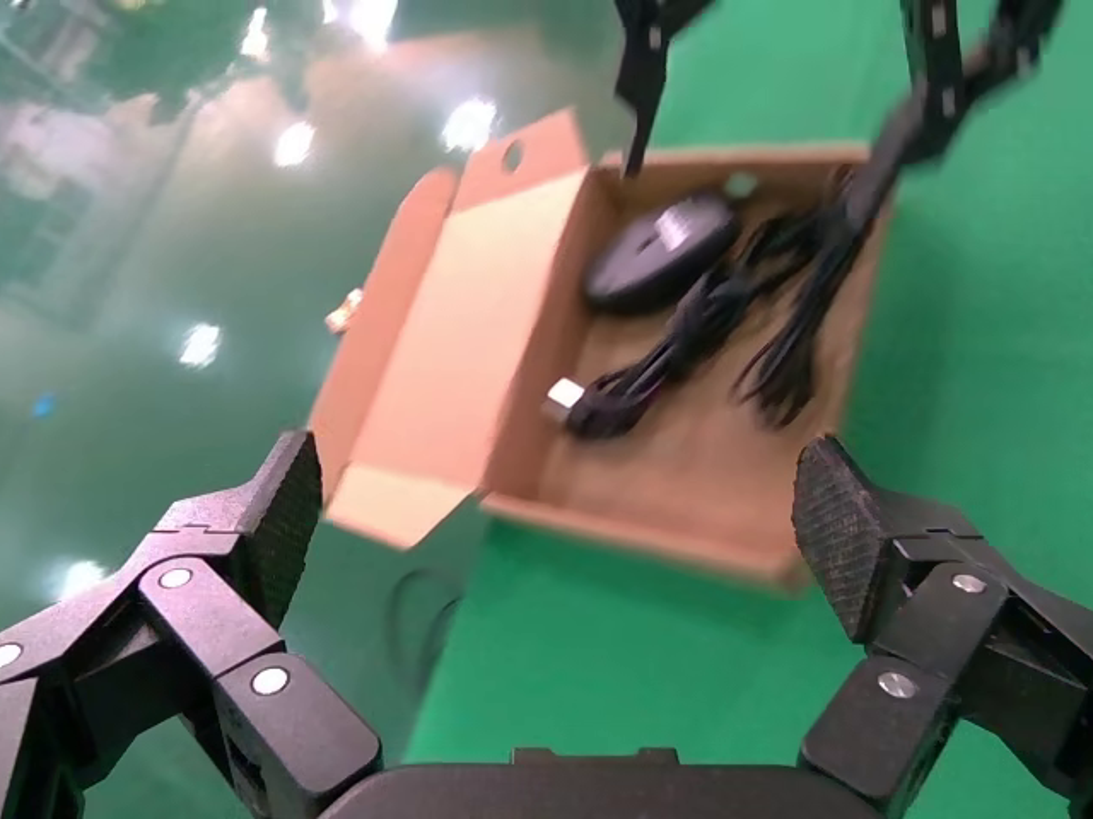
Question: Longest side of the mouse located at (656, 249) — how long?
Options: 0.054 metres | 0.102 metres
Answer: 0.102 metres

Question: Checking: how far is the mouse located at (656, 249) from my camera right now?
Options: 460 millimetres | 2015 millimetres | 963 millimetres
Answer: 460 millimetres

